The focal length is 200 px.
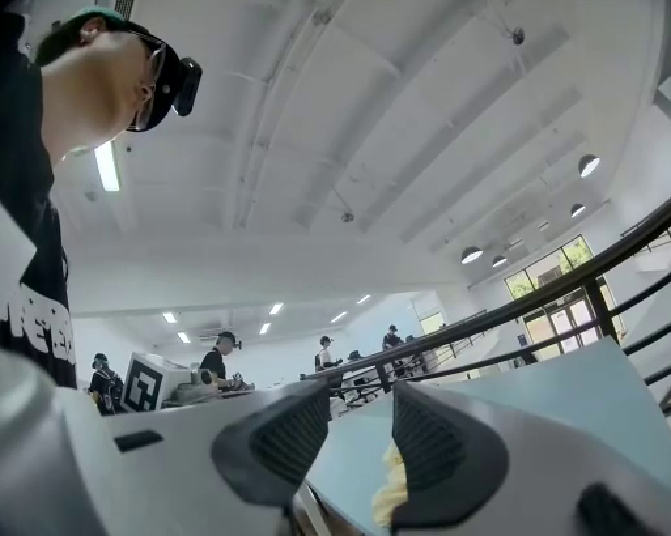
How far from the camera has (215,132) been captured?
6.275ft

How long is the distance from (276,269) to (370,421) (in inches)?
109.44

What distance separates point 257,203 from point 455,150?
3662mm

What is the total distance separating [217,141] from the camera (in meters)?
1.982

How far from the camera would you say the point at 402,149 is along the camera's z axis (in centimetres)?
299.6

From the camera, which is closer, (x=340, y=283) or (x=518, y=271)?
(x=340, y=283)

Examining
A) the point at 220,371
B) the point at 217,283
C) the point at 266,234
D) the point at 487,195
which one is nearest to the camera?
the point at 220,371

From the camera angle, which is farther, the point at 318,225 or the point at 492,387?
the point at 318,225

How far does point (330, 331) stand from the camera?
5776 mm

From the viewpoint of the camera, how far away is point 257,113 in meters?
1.763

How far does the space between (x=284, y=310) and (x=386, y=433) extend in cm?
521.6

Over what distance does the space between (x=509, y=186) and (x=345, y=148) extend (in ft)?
14.814

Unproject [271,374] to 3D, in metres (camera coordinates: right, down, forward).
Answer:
(-1.809, 2.866, 4.860)

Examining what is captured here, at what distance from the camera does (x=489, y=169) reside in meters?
3.320

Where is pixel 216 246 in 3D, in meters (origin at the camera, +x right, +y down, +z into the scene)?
(-1.836, -0.350, 2.854)

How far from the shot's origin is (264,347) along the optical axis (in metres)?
5.136

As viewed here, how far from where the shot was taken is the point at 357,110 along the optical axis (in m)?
2.226

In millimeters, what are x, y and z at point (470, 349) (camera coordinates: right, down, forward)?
(4026, 2440, 4786)

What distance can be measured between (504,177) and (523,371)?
520.3cm

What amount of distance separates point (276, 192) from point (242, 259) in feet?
3.855

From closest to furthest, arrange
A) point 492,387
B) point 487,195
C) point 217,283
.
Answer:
1. point 492,387
2. point 217,283
3. point 487,195

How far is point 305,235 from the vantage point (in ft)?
12.613

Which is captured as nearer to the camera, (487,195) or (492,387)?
(492,387)
